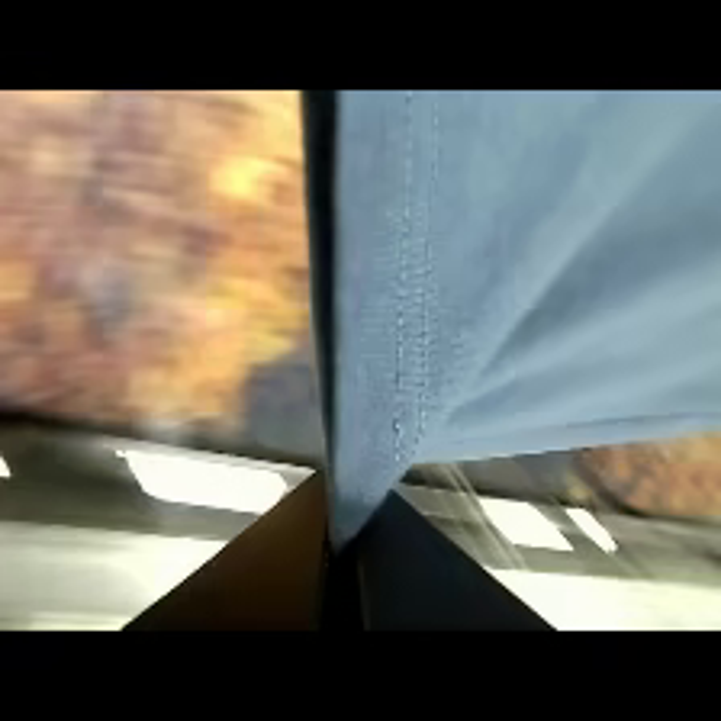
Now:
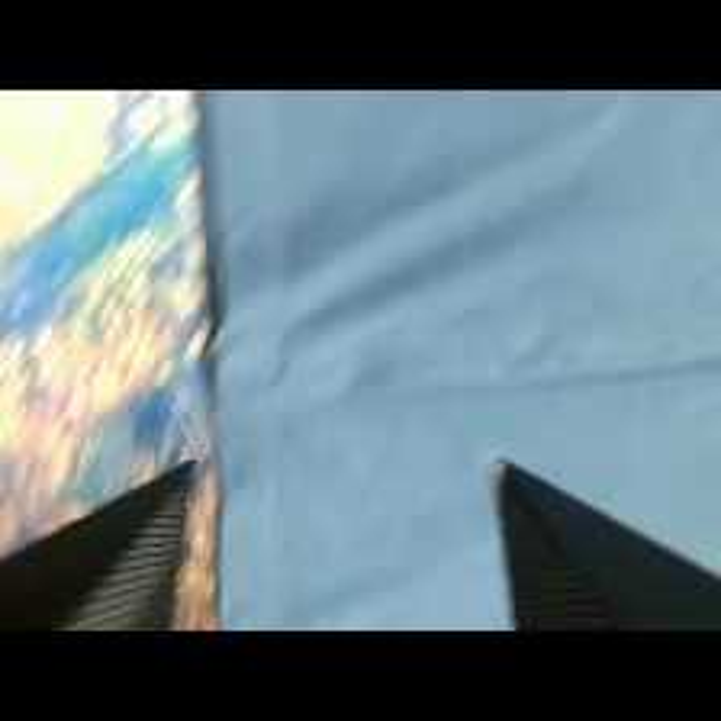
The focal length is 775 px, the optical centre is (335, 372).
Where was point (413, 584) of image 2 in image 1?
[483, 287]
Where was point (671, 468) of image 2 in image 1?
out of view
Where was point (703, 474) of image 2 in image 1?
out of view
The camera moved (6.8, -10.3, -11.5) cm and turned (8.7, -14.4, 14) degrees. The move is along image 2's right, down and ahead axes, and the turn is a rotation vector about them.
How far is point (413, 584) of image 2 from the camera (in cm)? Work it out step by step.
Match in image 1: (483, 287)
Lens distortion: small
Without the rotation = (483, 287) rotated by (-8.7, 14.4, -14) degrees = (683, 342)
Disparity in x = 683 - 413 = 270 px
Pixels from centre = 683 - 335 = 348 px
Depth = (focal length * move right - pixels from centre * move ahead) / disparity = (775 * 6.8 - 348 * (-11.5)) / 270 = (5270 - (-4002)) / 270 = 9272 / 270 = 34.3 cm
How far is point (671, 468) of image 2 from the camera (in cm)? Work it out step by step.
Match in image 1: out of view, so can't triangulate
Depth ~ 35.2 cm
